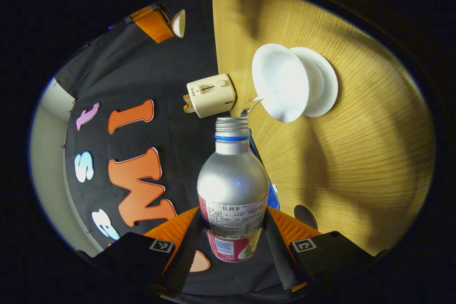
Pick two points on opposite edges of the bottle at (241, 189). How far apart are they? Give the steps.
Physical span: about 5.6 cm
Edge pixels: (197, 189), (268, 189)
Span in pixels = 268 - 197 = 71 px
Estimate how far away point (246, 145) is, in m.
0.101
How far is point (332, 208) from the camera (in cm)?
13.4
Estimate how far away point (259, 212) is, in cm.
10.0
